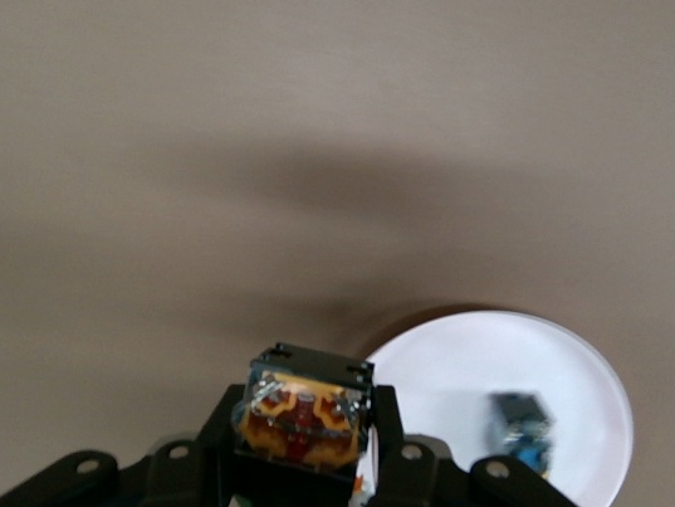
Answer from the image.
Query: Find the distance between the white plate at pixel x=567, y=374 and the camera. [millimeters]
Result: About 300 millimeters
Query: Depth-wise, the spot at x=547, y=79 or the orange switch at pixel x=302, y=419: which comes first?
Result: The orange switch at pixel x=302, y=419
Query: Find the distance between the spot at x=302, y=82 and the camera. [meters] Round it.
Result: About 0.27 meters
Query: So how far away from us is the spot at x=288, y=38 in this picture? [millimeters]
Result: About 263 millimeters
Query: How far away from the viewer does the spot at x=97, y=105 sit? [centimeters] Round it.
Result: About 28 centimeters
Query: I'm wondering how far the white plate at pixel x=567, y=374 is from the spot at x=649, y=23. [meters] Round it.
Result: About 0.21 meters
